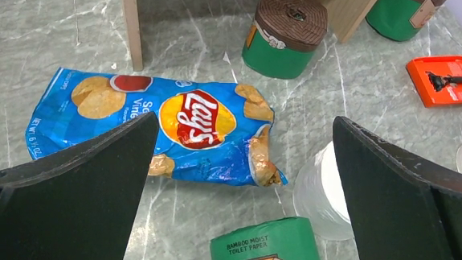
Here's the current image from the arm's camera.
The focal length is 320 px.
Q: Does hugging the right side of the frame give more or less clearance from the white paper towel roll at <318, 195> than hugging the left side?
A: less B: more
A: A
Q: If the gripper swept sideways toward the white paper towel roll at <318, 195>, which of its sides, left or right, would the gripper reach last, as seen from the camera?
A: left B: right
A: B
